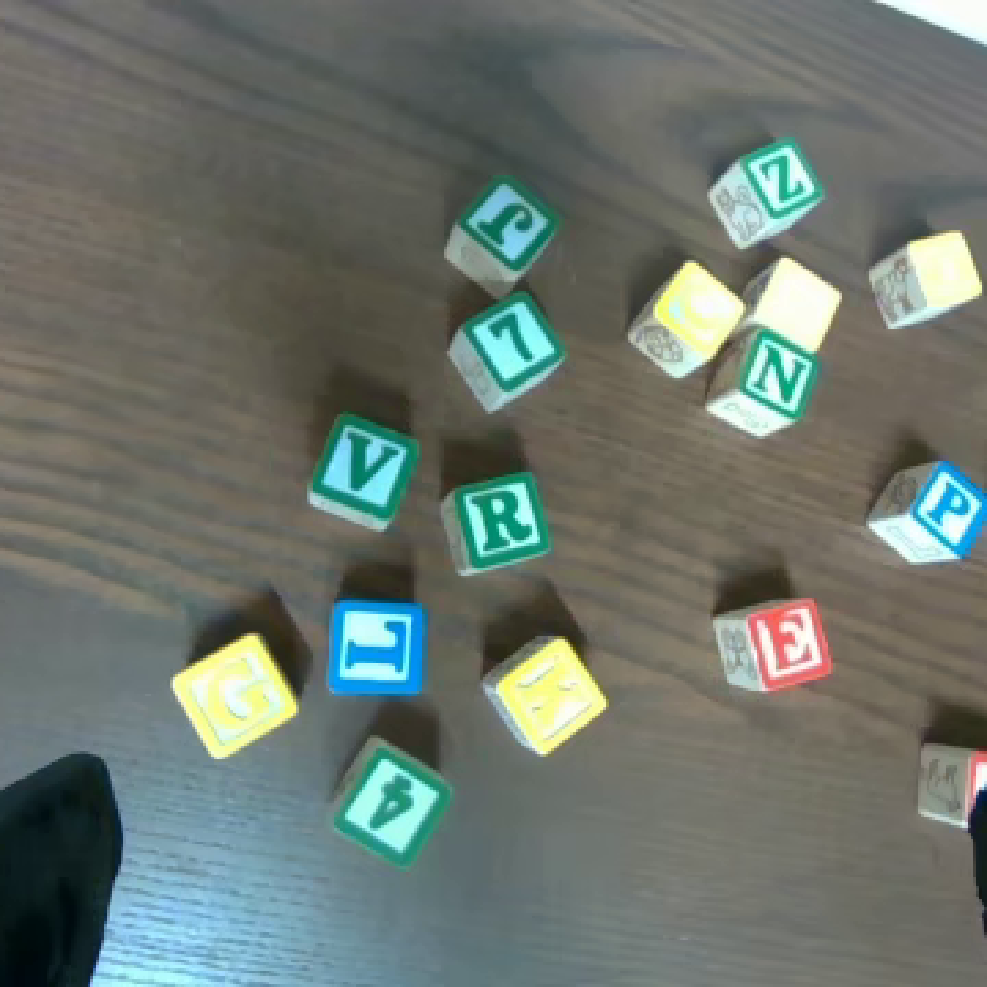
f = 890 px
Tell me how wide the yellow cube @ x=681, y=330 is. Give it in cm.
Approx. 3 centimeters

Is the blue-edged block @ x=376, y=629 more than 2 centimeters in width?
Yes

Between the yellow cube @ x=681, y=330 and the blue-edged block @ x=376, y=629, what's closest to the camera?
The blue-edged block

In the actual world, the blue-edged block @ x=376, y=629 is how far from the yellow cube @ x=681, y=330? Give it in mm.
Approx. 160 millimeters

